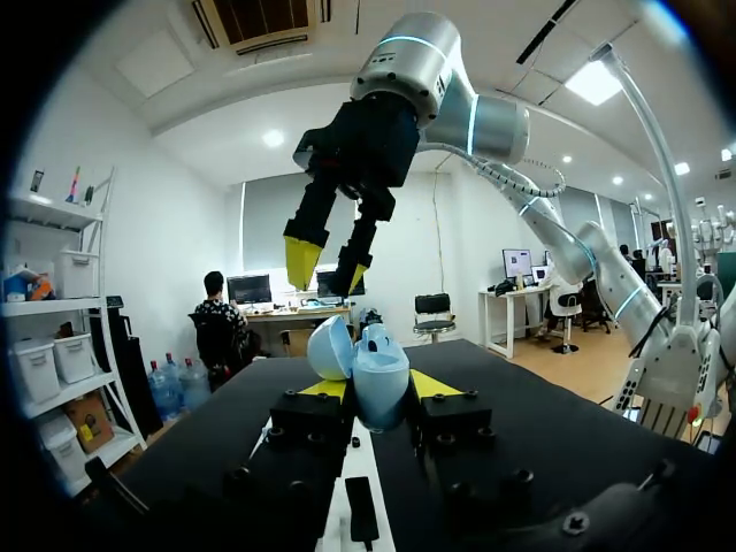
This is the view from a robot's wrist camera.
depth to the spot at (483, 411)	0.07 m
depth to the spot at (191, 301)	2.00 m
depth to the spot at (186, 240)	1.96 m
